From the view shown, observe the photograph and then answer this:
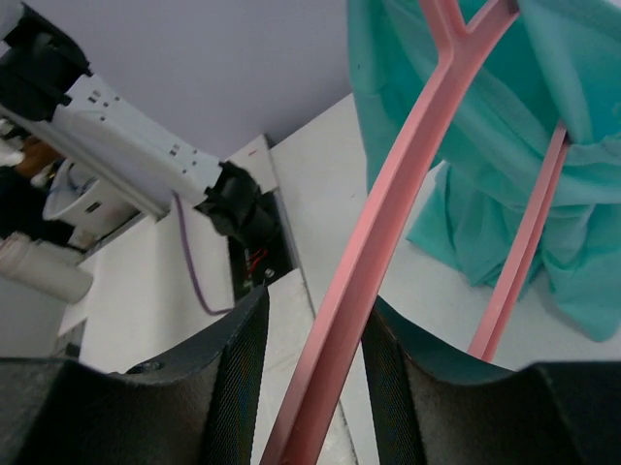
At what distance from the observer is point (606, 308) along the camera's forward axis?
1.095ft

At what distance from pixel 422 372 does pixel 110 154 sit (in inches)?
33.80

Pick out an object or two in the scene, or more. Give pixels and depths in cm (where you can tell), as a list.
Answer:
- pink bar (344,329): 11.2 cm
- shirt (466,126)

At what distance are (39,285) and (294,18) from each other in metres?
0.765

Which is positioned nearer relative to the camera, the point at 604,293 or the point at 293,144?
the point at 604,293

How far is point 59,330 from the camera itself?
0.856 m

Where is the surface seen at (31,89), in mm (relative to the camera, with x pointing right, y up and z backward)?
(-301, 156, -395)

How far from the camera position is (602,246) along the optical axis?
321 millimetres

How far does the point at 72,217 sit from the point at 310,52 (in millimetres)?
780

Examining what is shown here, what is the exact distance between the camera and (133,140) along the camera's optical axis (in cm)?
44.6

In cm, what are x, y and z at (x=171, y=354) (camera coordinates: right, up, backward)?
(-3.2, -2.5, -8.3)

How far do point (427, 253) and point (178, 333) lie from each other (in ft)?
1.401

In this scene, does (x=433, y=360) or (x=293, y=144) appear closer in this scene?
(x=433, y=360)

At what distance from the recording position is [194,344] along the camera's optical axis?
8.9 cm

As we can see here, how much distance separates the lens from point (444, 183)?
471 mm

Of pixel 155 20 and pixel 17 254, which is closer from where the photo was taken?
pixel 155 20

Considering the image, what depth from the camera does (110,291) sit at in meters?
0.829

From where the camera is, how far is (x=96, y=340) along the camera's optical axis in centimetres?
75.3
